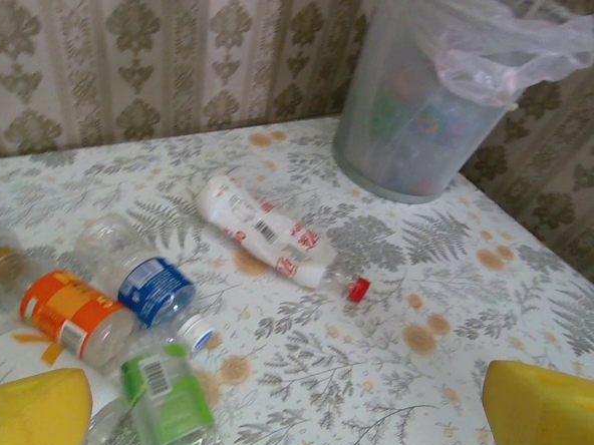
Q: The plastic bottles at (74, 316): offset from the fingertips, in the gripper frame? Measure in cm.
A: 17.1 cm to the left, then 12.6 cm down, then 19.4 cm forward
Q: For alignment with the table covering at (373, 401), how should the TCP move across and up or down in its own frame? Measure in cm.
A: 9.6 cm to the right, then 24.6 cm down
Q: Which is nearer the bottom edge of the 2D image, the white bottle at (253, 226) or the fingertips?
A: The fingertips
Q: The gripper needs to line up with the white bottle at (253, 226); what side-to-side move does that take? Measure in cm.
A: 3.1 cm to the left
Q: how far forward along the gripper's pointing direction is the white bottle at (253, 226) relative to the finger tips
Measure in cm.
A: Approx. 36.8 cm
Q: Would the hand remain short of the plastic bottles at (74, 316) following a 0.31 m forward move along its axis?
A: Nope
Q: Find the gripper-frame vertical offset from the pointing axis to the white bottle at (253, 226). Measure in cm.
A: 12.0 cm down
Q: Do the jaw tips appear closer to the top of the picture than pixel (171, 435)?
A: Yep
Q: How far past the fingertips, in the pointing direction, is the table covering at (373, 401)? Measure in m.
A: Approx. 0.215 m
